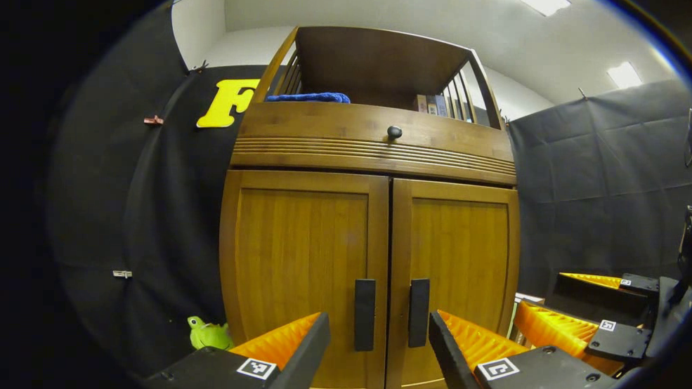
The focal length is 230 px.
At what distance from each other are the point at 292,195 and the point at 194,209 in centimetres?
62.8

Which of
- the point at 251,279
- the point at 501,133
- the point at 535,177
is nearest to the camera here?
the point at 251,279

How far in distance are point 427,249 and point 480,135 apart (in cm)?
29.7

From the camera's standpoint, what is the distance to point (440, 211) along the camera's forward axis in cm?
36.5

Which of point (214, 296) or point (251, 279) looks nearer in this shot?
point (251, 279)

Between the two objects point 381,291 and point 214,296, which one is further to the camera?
point 214,296

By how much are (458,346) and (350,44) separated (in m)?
0.862

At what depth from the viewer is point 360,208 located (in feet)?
1.192

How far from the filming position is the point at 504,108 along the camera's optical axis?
1456mm

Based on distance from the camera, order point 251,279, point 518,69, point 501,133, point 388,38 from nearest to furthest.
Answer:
point 251,279 < point 501,133 < point 388,38 < point 518,69

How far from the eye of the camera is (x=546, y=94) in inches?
63.67

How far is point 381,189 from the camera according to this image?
1.212 feet

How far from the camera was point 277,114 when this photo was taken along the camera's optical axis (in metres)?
0.394

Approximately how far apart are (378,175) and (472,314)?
0.357 meters

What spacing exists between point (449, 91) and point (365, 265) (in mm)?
816

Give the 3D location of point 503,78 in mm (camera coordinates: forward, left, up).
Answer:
(1621, -1559, 1443)

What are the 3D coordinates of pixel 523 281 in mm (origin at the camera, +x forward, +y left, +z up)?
(858, -956, -538)

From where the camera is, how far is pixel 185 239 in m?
0.699

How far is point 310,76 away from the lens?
788 mm

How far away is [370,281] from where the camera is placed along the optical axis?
11.88 inches

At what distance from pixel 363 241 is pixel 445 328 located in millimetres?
249

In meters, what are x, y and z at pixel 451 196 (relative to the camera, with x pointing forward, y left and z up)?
(0.370, -0.187, -0.002)

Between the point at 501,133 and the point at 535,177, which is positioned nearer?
the point at 501,133
